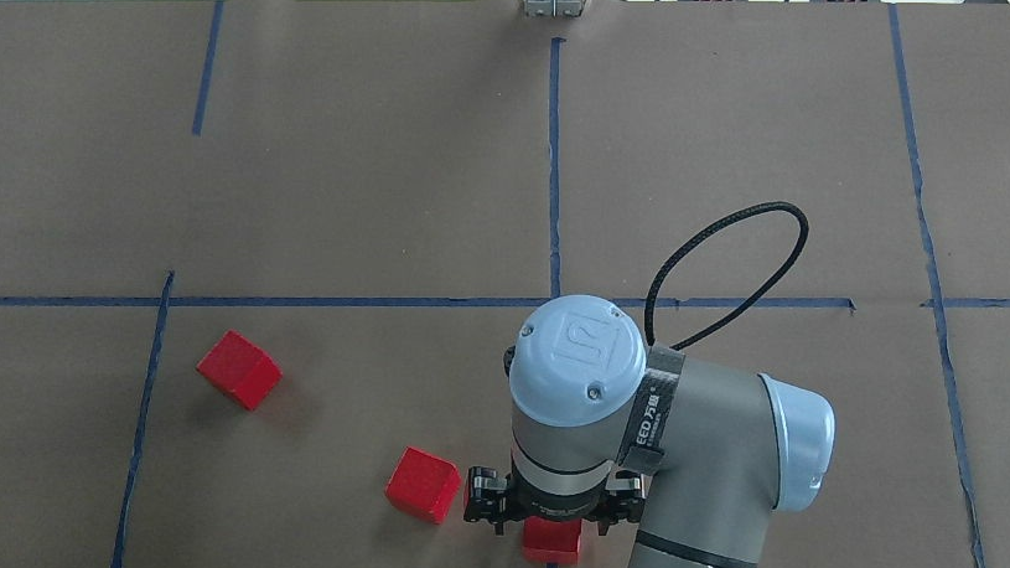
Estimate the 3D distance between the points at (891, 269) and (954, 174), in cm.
14.6
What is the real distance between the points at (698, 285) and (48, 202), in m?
0.70
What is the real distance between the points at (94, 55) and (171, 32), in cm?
9.0
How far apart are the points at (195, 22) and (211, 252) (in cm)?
31.7
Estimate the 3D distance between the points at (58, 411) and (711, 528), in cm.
68.9
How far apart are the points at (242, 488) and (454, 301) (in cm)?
27.6
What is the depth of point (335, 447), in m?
0.84
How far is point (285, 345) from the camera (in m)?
0.88
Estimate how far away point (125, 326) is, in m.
0.89
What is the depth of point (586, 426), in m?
0.51
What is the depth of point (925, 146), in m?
0.97
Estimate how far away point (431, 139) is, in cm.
97.0
